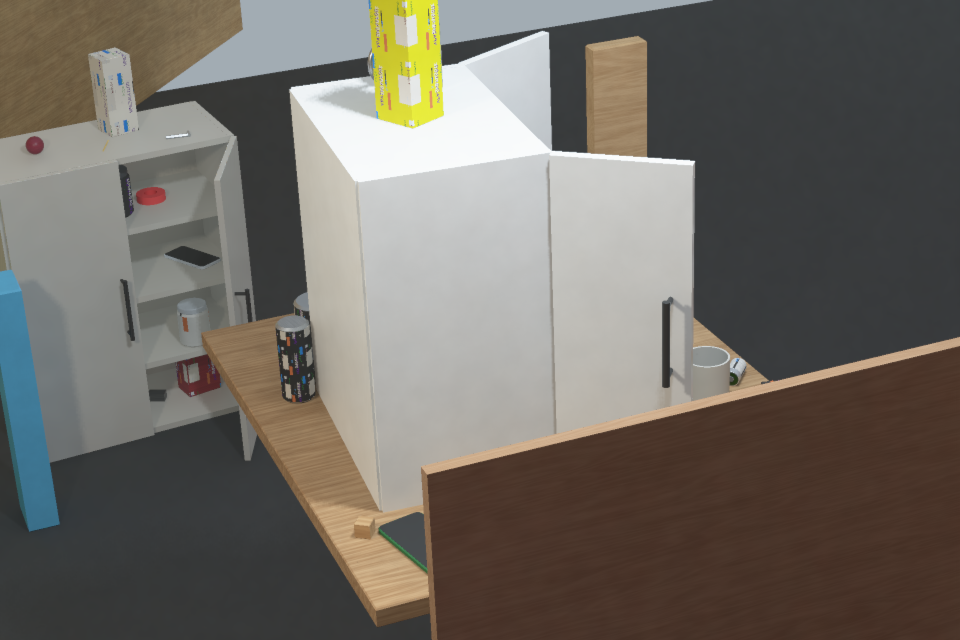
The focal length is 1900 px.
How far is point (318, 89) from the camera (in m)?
2.84
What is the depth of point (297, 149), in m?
2.86
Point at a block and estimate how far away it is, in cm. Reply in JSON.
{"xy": [364, 527], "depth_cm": 265.1}
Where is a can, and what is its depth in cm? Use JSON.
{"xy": [295, 359], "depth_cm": 298.4}
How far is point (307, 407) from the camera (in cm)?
301.1
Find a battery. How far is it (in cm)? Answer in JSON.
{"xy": [736, 370], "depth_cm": 301.1}
